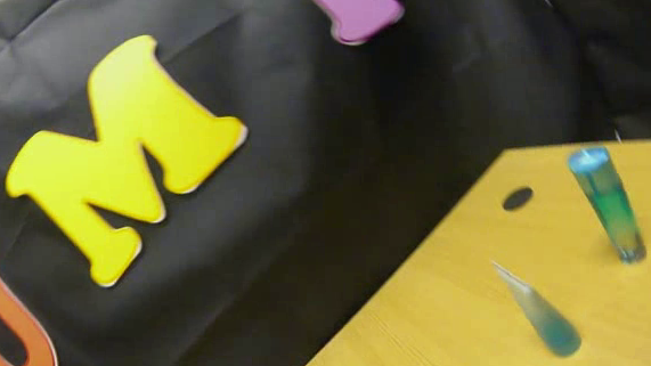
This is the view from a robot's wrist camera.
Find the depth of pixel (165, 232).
483 mm
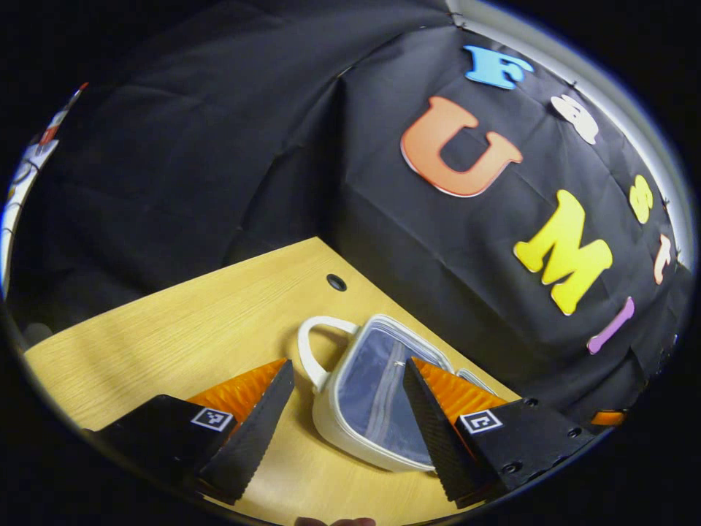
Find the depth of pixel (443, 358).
358 mm
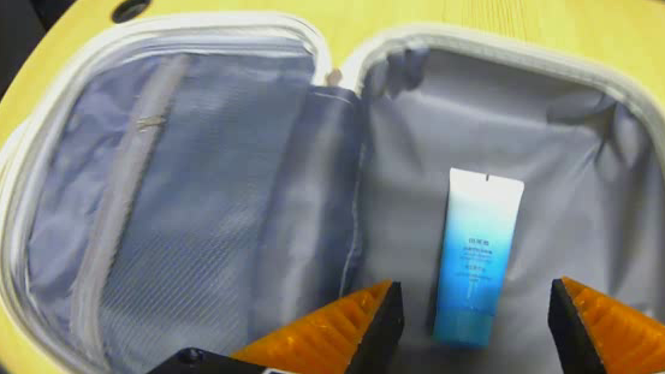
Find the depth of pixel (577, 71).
193 mm
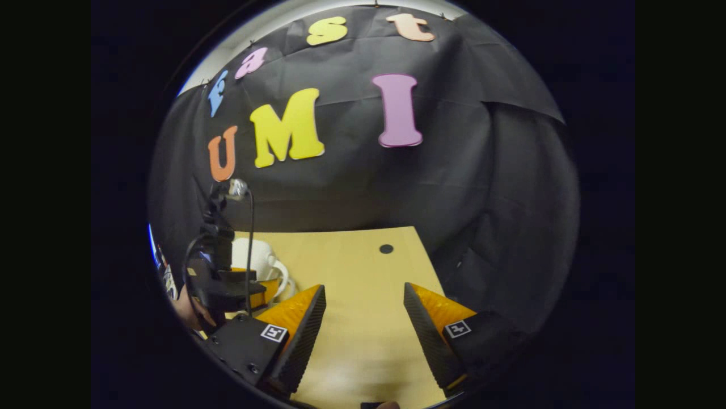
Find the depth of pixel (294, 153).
693 mm
